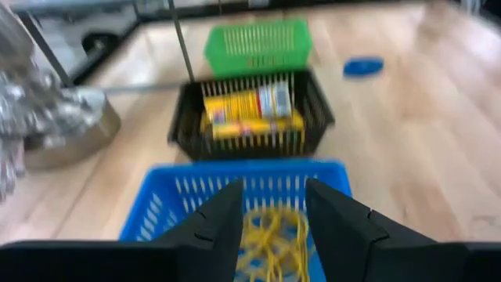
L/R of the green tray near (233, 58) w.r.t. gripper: Left.
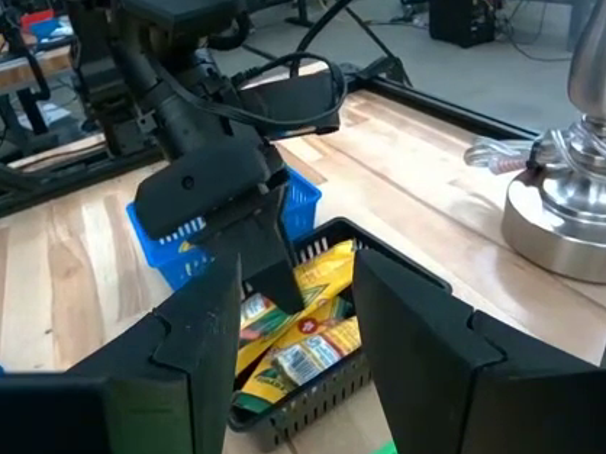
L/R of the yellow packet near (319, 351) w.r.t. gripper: Right.
